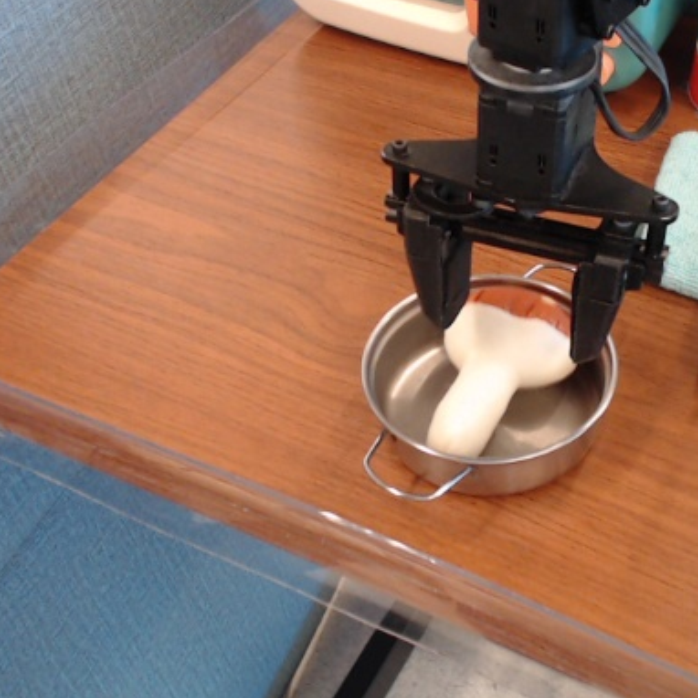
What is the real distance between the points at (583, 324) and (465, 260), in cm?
5.7
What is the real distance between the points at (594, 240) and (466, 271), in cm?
6.4
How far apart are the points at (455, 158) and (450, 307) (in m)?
0.06
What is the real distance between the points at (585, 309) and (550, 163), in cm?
5.5
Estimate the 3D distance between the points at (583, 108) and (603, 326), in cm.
7.3
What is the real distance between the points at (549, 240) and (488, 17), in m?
0.08
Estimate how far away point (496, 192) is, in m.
0.36
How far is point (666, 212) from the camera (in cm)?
35.5
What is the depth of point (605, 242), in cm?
36.6
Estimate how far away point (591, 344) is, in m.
0.39
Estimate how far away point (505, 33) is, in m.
0.33
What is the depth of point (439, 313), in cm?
40.2
